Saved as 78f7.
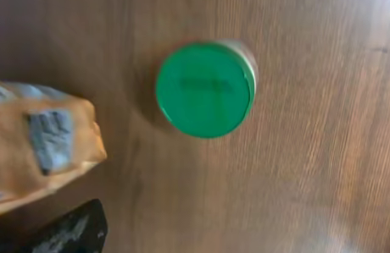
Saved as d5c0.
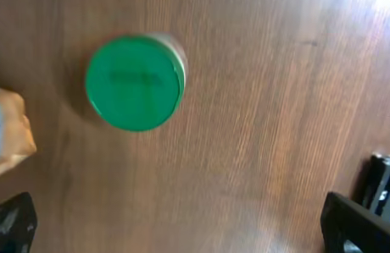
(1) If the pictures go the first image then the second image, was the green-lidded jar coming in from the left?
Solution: No.
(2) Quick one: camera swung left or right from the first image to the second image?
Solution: Right.
